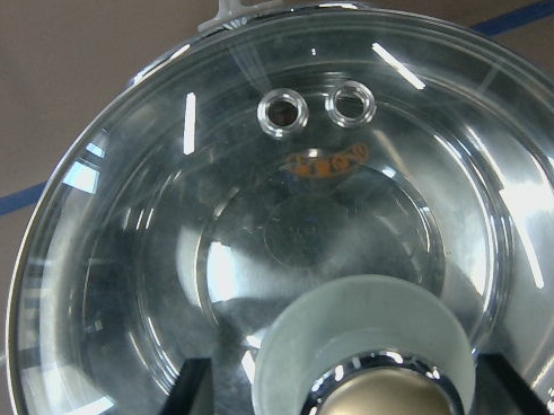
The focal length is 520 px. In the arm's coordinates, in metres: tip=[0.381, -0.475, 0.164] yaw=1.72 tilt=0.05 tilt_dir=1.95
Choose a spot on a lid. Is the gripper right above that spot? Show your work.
Lid: pixel (173, 235)
Going straight down, the gripper lands at: (342, 374)
Offset right in the picture: about -0.073 m
Offset up in the picture: about 0.023 m
Picture right, in the arm's axes = (cos(yaw), sin(yaw)) = (cos(1.72), sin(1.72)) = (-0.149, 0.989)
Picture up, in the arm's axes = (-sin(yaw), cos(yaw)) = (-0.989, -0.149)
Move = offset right * picture right + offset up * picture up = -0.073 * (-0.149, 0.989) + 0.023 * (-0.989, -0.149) = (-0.012, -0.076) m
Goal = tip + move = (0.381, -0.475) + (-0.012, -0.076) = (0.369, -0.551) m
Distance to move = sqrt((-0.012)^2 + (-0.076)^2) = 0.077 m
Lined up (within 0.02 m)? 0.077 >= 0.02, so no
